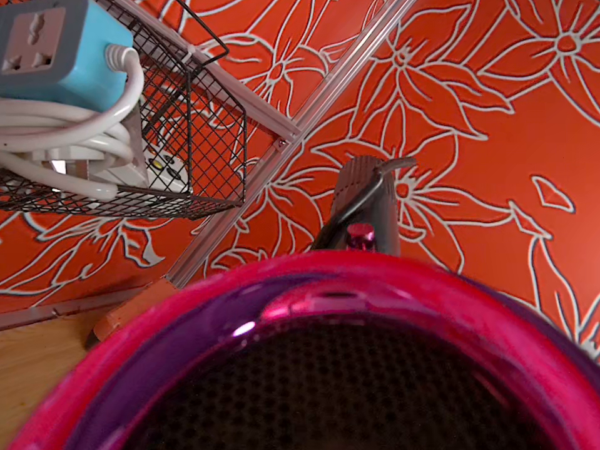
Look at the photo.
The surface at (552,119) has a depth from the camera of 706 millimeters.
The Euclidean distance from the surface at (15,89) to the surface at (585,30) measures 843 millimeters.
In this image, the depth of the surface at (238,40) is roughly 581 millimeters.
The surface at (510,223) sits 732 millimeters from the camera.
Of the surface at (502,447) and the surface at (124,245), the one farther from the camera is the surface at (124,245).
